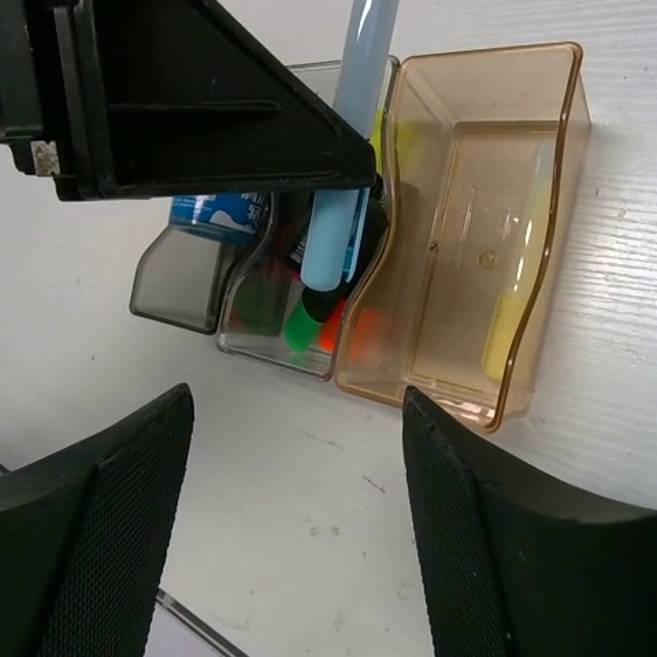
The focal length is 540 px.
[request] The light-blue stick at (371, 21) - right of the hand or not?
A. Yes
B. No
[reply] A. Yes
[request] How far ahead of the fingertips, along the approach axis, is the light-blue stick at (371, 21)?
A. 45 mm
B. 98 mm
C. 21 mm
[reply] B. 98 mm
